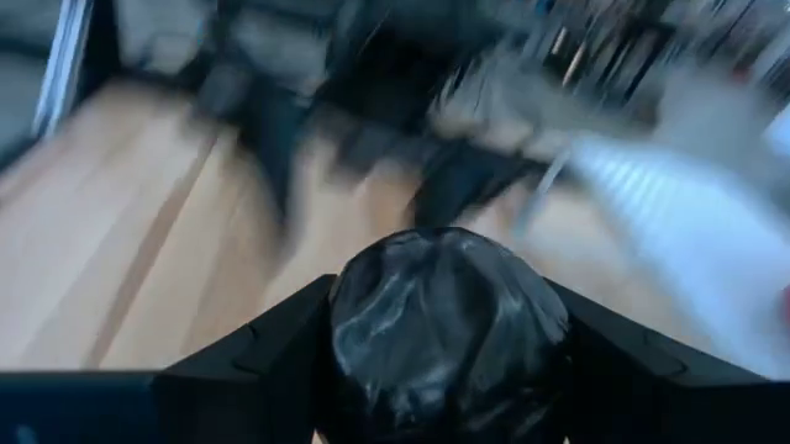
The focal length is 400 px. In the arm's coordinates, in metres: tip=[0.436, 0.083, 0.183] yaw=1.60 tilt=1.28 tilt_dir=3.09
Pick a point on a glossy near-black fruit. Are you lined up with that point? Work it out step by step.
Glossy near-black fruit: at (446, 323)
Going straight down, the gripper lands at: (435, 293)
Offset right in the image ≈ -0.006 m, ignoring height (the point only appears right of the landing spot because of the viewpoint)
Offset up in the image ≈ -0.026 m
Image right, in the arm's axes = (cos(yaw), sin(yaw)) = (cos(1.60), sin(1.60)) = (-0.029, 1.000)
Image up, in the arm's axes = (-sin(yaw), cos(yaw)) = (-1.000, -0.029)
Move = offset right · image right + offset up · image up = -0.006 · (-0.029, 1.000) + (-0.026) · (-1.000, -0.029) = (0.026, -0.005) m
New position = tip + move = (0.436, 0.083) + (0.026, -0.005) = (0.462, 0.078) m
Distance to move = √(0.026² + (-0.005)²) = 0.026 m
Lined up (within 0.02 m)? 0.026 ≥ 0.02, so no
